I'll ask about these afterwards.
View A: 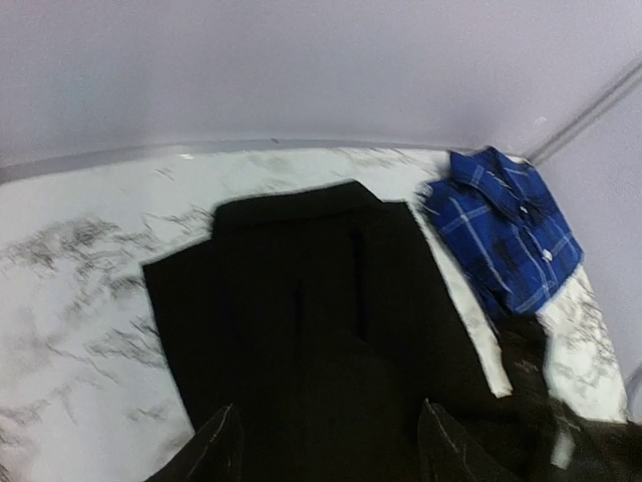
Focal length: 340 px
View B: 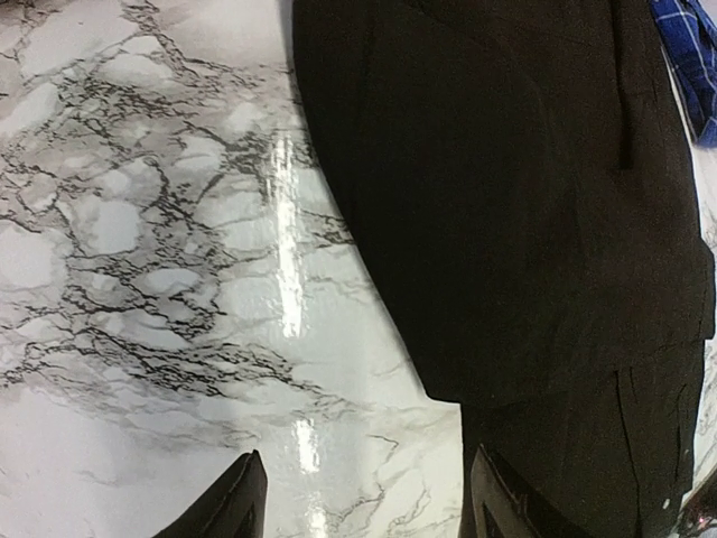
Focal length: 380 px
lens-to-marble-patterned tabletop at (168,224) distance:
13 cm
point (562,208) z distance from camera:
19 cm
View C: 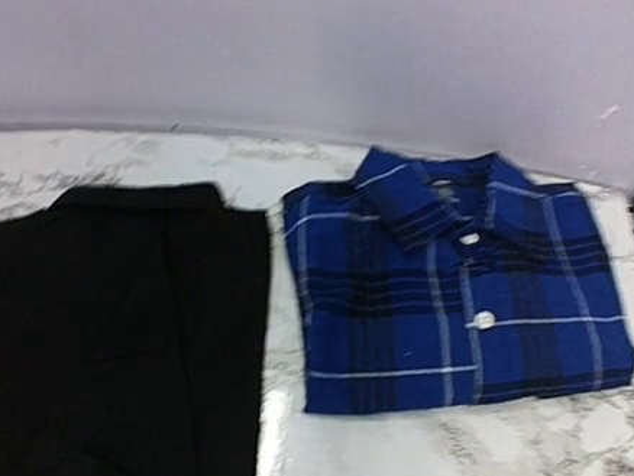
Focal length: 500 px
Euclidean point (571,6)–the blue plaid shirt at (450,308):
27 cm
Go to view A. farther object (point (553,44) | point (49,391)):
point (553,44)
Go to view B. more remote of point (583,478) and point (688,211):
point (688,211)
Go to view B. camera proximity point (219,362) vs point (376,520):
point (219,362)
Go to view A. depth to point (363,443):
23 cm
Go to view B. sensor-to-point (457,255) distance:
16 cm
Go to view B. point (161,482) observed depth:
13 cm
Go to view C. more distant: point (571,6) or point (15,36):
point (15,36)
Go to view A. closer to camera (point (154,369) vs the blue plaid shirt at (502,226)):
point (154,369)
